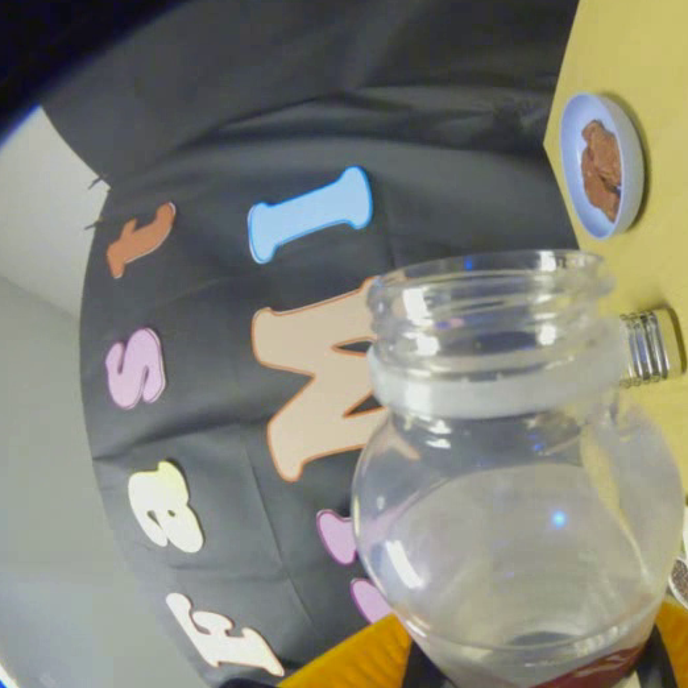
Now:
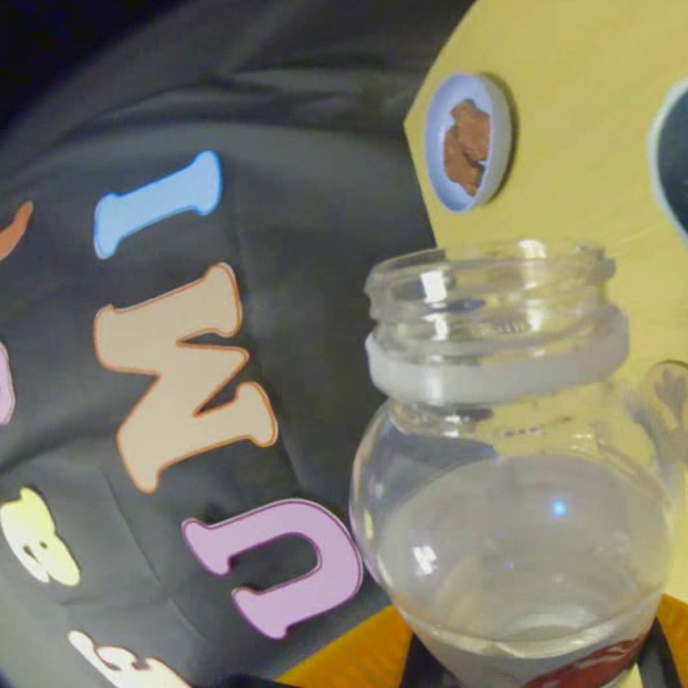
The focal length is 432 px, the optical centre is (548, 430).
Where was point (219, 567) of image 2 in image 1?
[345, 557]
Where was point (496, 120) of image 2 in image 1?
[624, 143]
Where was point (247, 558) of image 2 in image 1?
hidden
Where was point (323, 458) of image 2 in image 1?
hidden
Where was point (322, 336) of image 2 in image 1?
hidden
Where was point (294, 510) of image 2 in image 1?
hidden
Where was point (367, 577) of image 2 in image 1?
hidden
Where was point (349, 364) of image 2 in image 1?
hidden
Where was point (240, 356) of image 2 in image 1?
hidden
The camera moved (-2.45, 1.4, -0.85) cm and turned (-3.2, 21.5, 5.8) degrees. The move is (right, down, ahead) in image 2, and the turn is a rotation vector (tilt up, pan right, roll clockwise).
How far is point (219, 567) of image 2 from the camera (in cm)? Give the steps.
In image 1: (345, 557)
Lens distortion: too large to triangulate
Depth ≈ 55.1 cm
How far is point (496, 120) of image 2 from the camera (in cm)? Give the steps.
In image 1: (624, 143)
Lens distortion: too large to triangulate
Depth ≈ 27.2 cm
